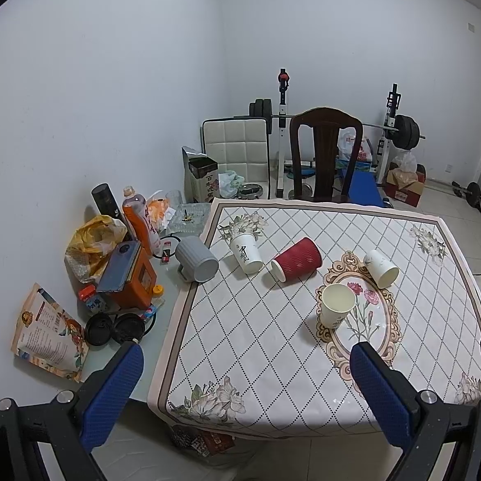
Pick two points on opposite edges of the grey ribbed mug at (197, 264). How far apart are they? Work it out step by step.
Actual size ≈ 12.4 cm
Edges: (178, 242), (210, 279)
Apparent size = √((210 − 178)² + (279 − 242)²) = 49 px
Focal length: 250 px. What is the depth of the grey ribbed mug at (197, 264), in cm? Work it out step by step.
Depth = focal length × actual size ÷ apparent size = 250 × 12.4 ÷ 49 = 63.3 cm
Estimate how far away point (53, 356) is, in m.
0.40
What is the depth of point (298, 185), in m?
1.37
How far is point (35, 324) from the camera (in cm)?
37.0
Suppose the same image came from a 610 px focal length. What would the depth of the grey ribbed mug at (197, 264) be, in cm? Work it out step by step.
Depth = focal length × actual size ÷ apparent size = 610 × 12.4 ÷ 49 = 154.4 cm
